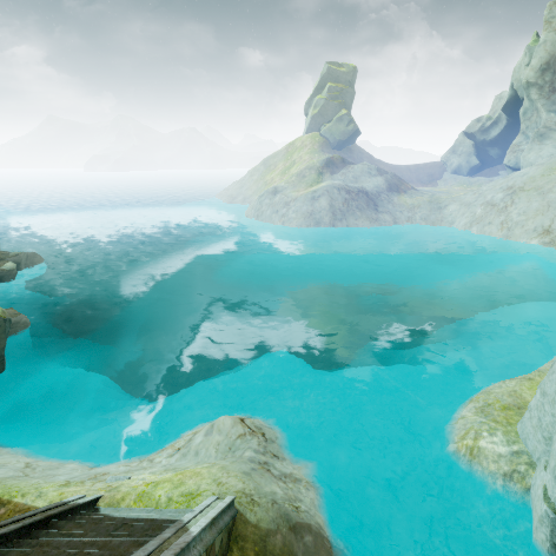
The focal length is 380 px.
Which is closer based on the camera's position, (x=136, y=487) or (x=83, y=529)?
(x=83, y=529)

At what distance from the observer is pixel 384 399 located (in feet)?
42.9

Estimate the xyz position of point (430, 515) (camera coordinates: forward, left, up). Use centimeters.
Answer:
(927, -368, -562)

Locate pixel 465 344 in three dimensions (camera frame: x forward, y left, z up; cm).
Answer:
(1921, -985, -343)

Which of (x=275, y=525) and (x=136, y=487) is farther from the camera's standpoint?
(x=136, y=487)

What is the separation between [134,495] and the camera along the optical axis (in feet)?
26.5

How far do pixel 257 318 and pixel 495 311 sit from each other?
19552 mm

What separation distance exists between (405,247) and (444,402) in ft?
90.5

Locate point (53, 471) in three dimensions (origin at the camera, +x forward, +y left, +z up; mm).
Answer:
(10212, 5324, -4583)

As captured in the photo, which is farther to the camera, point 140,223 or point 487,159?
point 140,223

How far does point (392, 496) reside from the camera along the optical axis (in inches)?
387

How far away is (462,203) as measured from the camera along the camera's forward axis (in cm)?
4177

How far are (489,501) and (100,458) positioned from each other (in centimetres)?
1017

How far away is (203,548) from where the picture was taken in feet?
18.3

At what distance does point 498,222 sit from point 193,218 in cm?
4982

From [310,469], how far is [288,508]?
236 centimetres

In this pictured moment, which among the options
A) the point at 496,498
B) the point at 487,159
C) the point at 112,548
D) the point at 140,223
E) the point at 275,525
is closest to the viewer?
the point at 112,548

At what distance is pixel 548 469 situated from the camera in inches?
316

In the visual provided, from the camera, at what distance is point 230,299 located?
122ft

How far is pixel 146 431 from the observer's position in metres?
12.5

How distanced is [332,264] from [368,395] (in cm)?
2469

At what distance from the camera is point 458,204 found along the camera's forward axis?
138 feet

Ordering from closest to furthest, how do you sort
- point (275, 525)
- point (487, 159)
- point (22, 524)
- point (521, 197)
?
point (22, 524) < point (275, 525) < point (521, 197) < point (487, 159)
